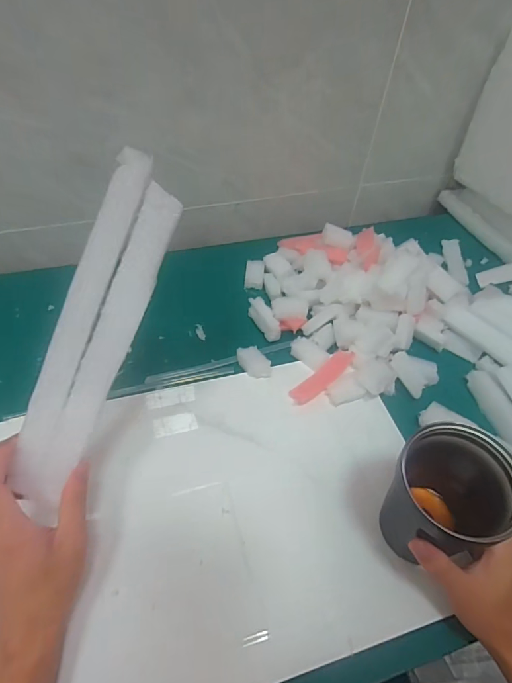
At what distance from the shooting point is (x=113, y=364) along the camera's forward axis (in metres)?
0.322

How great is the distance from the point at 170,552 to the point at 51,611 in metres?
0.110

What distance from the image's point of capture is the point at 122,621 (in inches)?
13.71

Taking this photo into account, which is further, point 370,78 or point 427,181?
point 427,181

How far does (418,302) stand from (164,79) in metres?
0.438

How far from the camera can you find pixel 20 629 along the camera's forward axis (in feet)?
0.934

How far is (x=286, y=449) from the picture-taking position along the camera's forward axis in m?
0.455

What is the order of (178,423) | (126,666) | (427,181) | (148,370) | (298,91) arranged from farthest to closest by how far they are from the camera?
(427,181), (298,91), (148,370), (178,423), (126,666)

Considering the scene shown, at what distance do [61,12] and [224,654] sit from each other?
67.2 cm

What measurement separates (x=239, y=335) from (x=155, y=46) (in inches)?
14.58

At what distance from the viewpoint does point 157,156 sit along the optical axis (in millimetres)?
583

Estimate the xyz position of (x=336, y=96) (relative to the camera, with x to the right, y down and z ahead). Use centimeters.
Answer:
(12.4, -37.8, 63.7)

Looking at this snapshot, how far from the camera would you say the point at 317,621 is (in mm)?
357

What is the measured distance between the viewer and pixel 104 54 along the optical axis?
0.502 meters

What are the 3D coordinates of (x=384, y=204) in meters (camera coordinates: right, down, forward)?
(0.253, -0.270, 0.812)

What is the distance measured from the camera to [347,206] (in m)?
0.786

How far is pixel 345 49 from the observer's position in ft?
1.941

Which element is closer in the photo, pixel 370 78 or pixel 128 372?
pixel 128 372

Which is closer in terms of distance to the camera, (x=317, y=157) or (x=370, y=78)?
(x=370, y=78)

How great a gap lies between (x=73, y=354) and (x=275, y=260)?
0.384 meters

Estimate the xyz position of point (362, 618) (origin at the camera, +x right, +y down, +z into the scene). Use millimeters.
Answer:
(93, 242, 359)

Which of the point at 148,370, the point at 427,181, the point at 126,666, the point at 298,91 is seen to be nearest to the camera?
the point at 126,666

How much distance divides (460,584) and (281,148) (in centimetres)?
62.0
